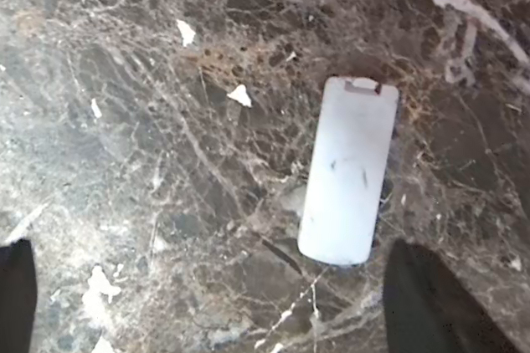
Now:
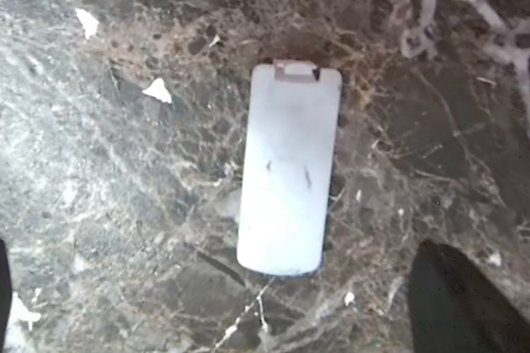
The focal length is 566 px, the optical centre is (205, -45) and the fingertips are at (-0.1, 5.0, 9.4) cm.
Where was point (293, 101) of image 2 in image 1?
[358, 109]
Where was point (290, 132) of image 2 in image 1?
[355, 135]
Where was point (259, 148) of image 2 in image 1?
[326, 149]
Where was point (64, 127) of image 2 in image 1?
[158, 121]
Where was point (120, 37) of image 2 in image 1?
[213, 47]
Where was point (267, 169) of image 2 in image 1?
[331, 168]
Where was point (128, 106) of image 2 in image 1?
[214, 107]
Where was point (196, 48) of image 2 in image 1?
[275, 61]
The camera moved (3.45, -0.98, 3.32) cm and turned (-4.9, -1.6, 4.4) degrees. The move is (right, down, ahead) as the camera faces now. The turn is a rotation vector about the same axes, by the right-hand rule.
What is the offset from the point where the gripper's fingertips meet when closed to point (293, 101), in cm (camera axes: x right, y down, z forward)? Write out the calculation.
Same point in image 1: (358, 109)
Lens distortion: small
Corrected for the turn = (358, 109) rotated by (4.9, 1.6, -4.4) degrees = (382, 47)
Disparity in x = 382 - 293 = 89 px
Pixels from centre = 382 - 205 = 177 px
Depth = (focal length × move right - pixels from centre × move ahead) / disparity = (566 × 3.45 - 177 × 3.32) / 89 = (1952.7 - 587.64) / 89 = 1365.06 / 89 = 15.3 cm
Right of the camera ≈ 2.4 cm
Down from the camera ≈ 3.7 cm
Offset = (right, down, depth) - fingertips = (2.4, 3.7, 15.3) - (-0.1, 5.0, 9.4) = (2.5, -1.3, 5.9) cm
Between the fingers? no
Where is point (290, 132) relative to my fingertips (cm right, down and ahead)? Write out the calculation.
Same point in image 1: (355, 135)
Lens distortion: small
Corrected for the turn = (355, 135) rotated by (4.9, 1.6, -4.4) degrees = (380, 72)
Disparity in x = 380 - 290 = 90 px
Pixels from centre = 380 - 205 = 175 px
Depth = (focal length × move right - pixels from centre × move ahead) / disparity = (566 × 3.45 - 175 × 3.32) / 90 = (1952.7 - 581) / 90 = 1371.7 / 90 = 15.2 cm
Right of the camera ≈ 2.3 cm
Down from the camera ≈ 4.4 cm
Offset = (right, down, depth) - fingertips = (2.3, 4.4, 15.2) - (-0.1, 5.0, 9.4) = (2.4, -0.6, 5.8) cm
Between the fingers? no
